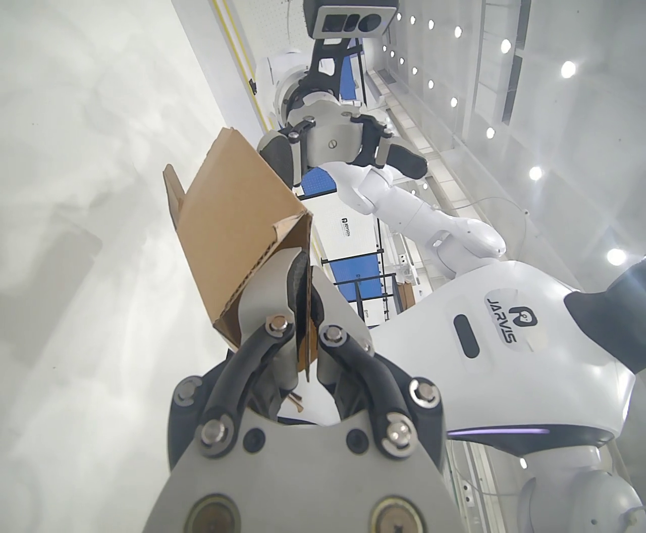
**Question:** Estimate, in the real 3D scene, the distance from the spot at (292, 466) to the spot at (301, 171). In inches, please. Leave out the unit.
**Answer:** 8.9

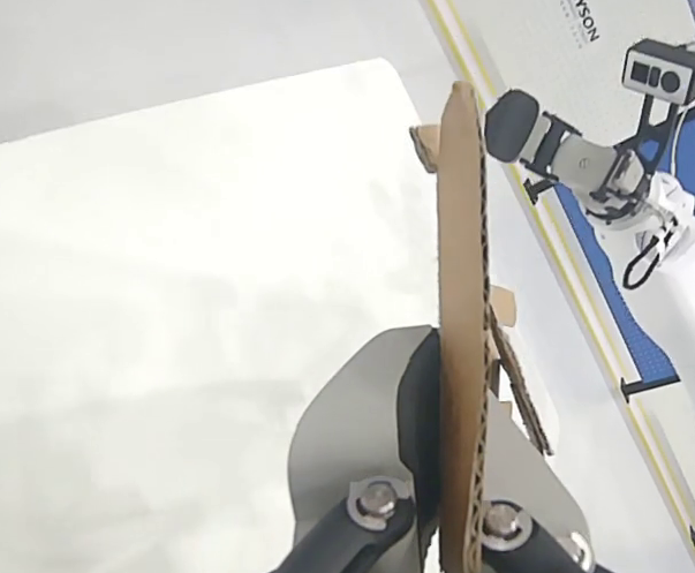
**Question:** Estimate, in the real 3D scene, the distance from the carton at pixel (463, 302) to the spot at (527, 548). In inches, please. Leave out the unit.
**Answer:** 1.9

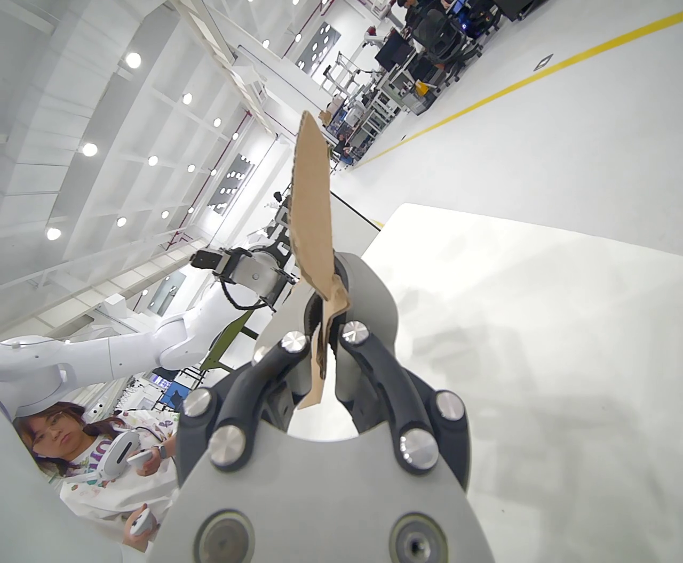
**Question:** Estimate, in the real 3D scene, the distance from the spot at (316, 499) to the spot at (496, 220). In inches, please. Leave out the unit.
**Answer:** 14.8

